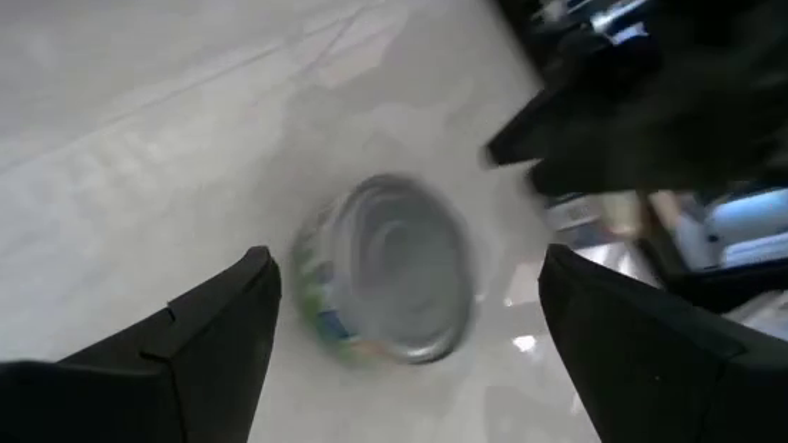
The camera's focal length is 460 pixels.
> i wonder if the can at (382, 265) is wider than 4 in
no
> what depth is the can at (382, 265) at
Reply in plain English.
The camera is separated from the can at (382, 265) by 0.193 m.
